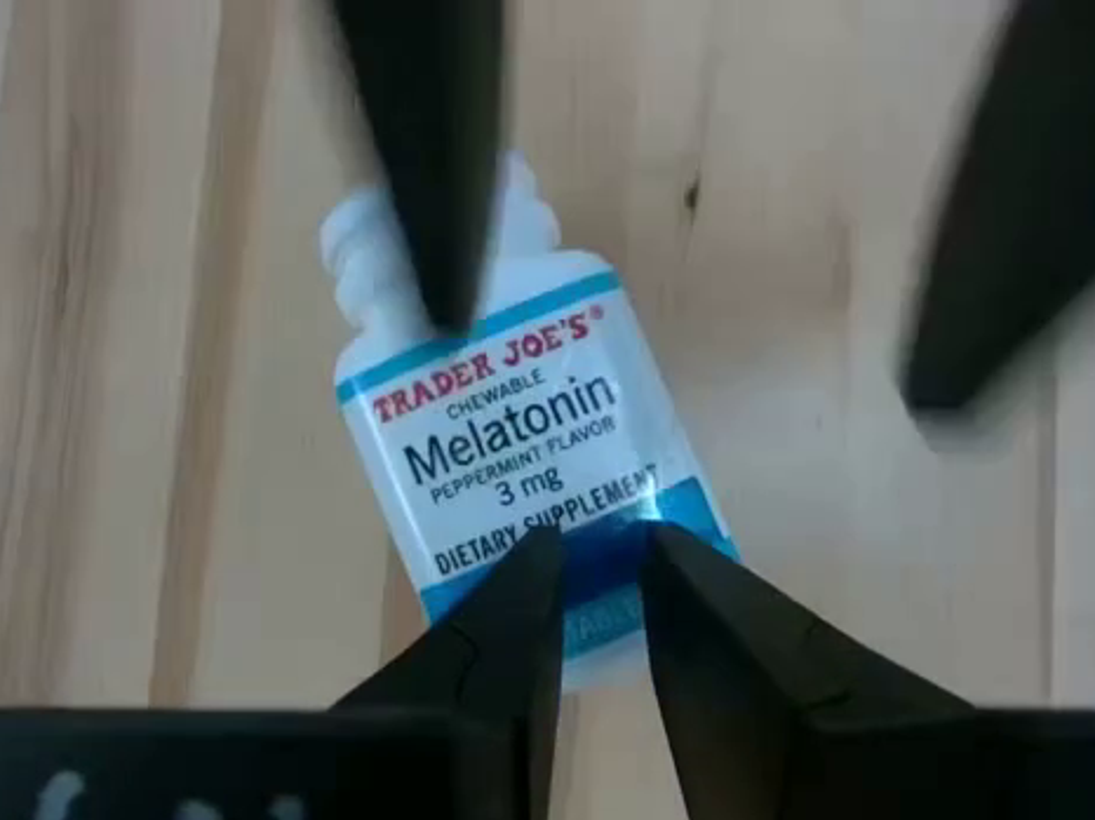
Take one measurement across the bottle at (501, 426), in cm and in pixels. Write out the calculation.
Real size ≈ 4.6 cm
Edges: (371, 483), (651, 361)
Size in the image = √((651 − 371)² + (483 − 361)²) = 305 px
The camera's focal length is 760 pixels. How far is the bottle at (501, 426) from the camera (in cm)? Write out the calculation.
Depth = focal length × real size / size in the image = 760 × 4.6 / 305 = 11.5 cm
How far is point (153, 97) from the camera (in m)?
0.155
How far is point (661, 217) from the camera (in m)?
0.154
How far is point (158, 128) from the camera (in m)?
0.154
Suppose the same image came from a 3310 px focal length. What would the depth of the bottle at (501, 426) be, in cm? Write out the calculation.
Depth = focal length × real size / size in the image = 3310 × 4.6 / 305 = 49.9 cm
